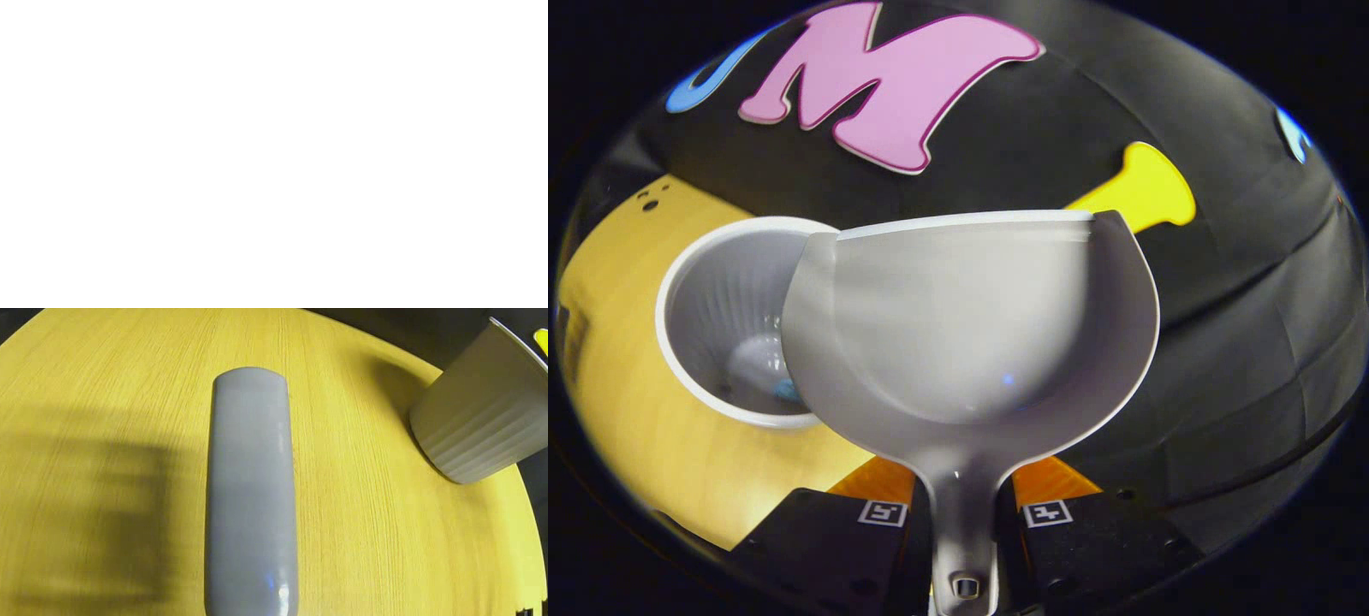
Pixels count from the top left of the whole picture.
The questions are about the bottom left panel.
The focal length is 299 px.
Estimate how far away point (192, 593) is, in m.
0.223
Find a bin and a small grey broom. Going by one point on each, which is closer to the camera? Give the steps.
Bin: at (494, 411), depth ≈ 26.7 cm
Small grey broom: at (251, 507), depth ≈ 11.5 cm
Depths: 11.5 < 26.7
Answer: small grey broom
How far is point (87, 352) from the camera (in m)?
0.298
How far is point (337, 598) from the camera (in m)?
0.255
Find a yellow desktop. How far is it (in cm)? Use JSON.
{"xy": [59, 461], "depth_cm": 23.3}
